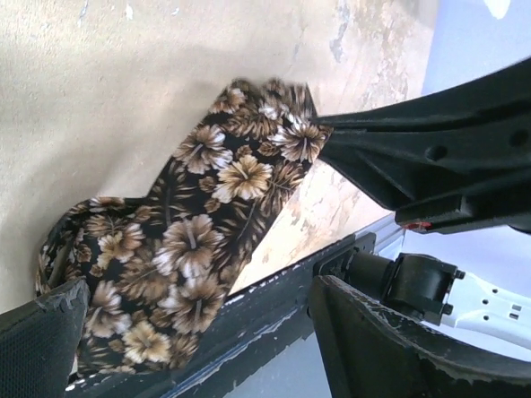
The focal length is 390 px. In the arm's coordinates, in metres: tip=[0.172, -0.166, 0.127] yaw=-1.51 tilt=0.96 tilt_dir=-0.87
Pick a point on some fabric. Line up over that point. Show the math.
Fabric: at (161, 246)
Where the gripper would land: (110, 241)
Gap right in the image ≈ 0.012 m
Gap up in the image ≈ 0.000 m
Image right, in the arm's axes = (cos(yaw), sin(yaw)) = (cos(-1.51), sin(-1.51)) = (0.061, -0.998)
Image up, in the arm's axes = (-sin(yaw), cos(yaw)) = (0.998, 0.061)
Move = gap right × image right + gap up × image up = 0.012 × (0.061, -0.998) + 0.000 × (0.998, 0.061) = (0.001, -0.012) m
Target = tip + move = (0.172, -0.166) + (0.001, -0.012) = (0.173, -0.178) m
Distance to move = √(0.001² + (-0.012)²) = 0.012 m
Already lined up (within 0.02 m)? 0.012 < 0.02, so yes
